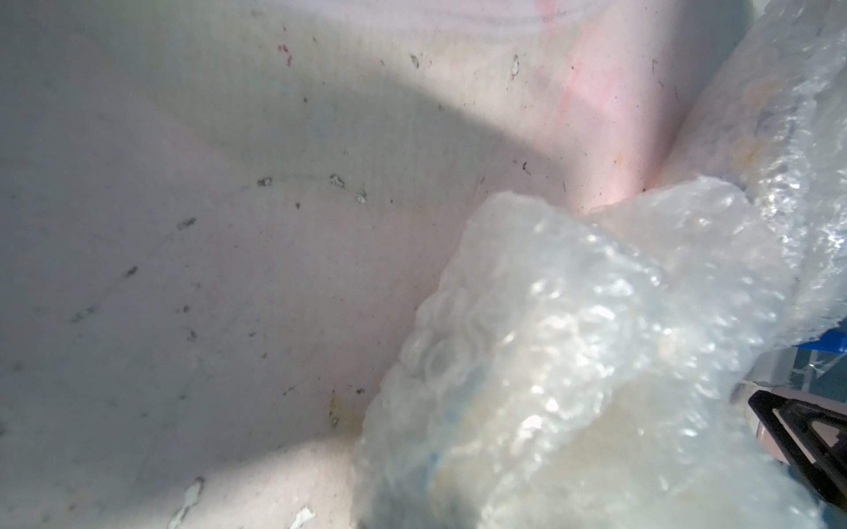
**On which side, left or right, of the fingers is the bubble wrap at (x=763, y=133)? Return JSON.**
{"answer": "right"}

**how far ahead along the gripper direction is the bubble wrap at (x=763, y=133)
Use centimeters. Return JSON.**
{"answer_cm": 9.1}

